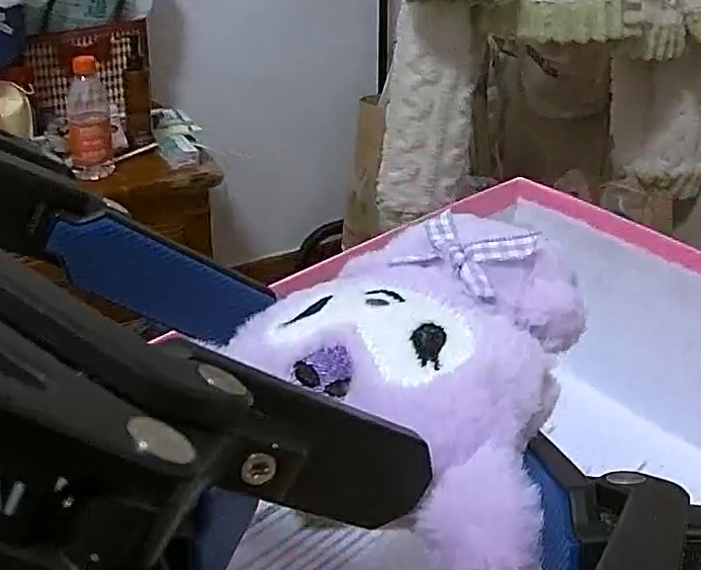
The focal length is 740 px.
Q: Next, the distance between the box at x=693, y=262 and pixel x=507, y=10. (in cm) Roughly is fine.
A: 61cm
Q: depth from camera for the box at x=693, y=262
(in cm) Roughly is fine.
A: 34cm
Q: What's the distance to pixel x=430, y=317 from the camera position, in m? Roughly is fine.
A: 0.15m
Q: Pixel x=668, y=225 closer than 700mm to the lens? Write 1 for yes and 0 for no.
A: 0
